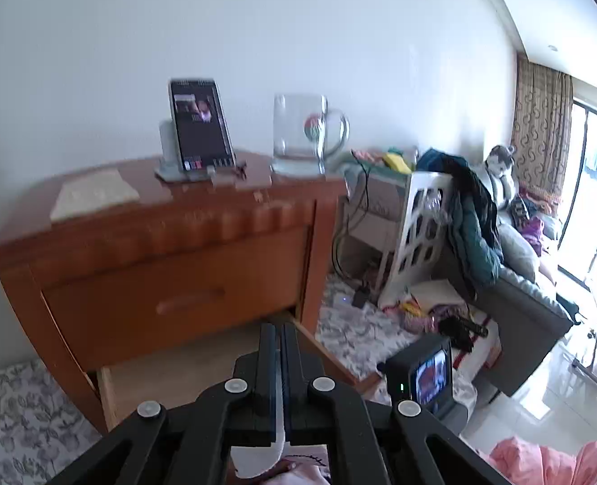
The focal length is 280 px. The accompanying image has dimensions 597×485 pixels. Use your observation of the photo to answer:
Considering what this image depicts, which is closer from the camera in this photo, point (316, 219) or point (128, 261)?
point (128, 261)

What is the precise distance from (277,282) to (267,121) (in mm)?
495

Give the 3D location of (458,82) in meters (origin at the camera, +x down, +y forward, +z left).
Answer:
(-1.002, 1.286, -1.014)

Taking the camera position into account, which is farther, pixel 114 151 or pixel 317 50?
pixel 317 50

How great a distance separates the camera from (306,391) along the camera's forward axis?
7.2cm

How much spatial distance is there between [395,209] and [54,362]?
0.902 m

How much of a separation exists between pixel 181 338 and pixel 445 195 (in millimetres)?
957

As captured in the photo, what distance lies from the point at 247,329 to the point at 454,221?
0.819m

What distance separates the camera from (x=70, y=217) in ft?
0.656

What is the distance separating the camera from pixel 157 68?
1.570ft

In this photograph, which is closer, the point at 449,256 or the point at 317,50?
the point at 317,50

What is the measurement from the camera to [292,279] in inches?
17.52

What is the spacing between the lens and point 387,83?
0.937m

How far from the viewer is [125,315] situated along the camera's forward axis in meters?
0.284

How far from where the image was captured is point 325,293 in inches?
37.54

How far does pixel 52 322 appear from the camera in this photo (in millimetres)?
214

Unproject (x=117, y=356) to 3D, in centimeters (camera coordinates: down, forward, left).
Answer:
(15.4, 29.3, 24.5)

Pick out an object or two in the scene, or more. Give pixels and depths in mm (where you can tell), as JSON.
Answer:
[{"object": "underwear", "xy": [258, 457]}, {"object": "stand", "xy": [170, 147], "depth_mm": 315}, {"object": "glass mug", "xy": [303, 133]}, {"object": "nightstand", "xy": [166, 257], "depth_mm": 295}]
